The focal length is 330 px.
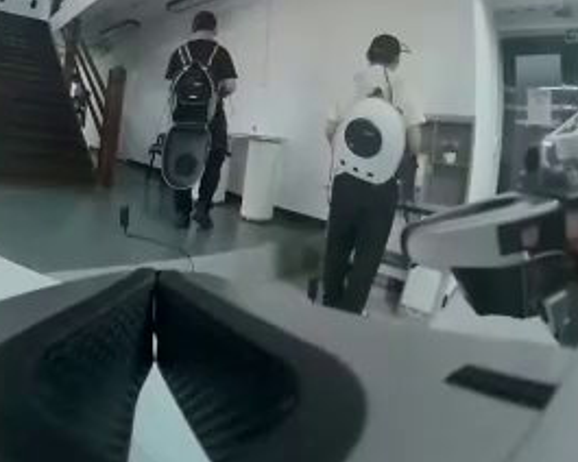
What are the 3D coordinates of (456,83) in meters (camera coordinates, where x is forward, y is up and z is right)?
(2.336, 0.953, 1.289)

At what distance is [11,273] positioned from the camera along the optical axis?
15.10 inches

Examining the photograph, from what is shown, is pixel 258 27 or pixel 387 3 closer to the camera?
pixel 387 3

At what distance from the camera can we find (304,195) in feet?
10.526

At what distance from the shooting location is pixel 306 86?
2.996 m

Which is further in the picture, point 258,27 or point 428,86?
point 258,27

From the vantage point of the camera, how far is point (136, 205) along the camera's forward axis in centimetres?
258.3

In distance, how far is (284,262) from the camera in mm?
2574

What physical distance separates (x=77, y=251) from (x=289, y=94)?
2441mm

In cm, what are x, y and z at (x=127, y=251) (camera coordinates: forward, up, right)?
(171.3, -15.5, -85.4)

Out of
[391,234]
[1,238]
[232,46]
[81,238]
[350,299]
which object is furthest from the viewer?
[232,46]

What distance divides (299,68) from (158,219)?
1938 mm

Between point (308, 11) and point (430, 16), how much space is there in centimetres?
115.3

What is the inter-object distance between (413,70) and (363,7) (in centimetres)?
71.7

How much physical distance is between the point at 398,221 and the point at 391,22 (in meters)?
1.541

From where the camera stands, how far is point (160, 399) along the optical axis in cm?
24.8

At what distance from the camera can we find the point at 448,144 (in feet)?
7.781

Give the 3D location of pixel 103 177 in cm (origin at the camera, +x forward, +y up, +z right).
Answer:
(291.4, 45.3, -180.0)

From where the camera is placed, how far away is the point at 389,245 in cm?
265.9

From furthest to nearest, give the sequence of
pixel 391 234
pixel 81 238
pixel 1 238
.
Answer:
pixel 391 234 > pixel 81 238 > pixel 1 238

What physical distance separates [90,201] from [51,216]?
576mm

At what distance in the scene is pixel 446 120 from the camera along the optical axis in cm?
234.5

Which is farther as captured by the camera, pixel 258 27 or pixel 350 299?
pixel 258 27
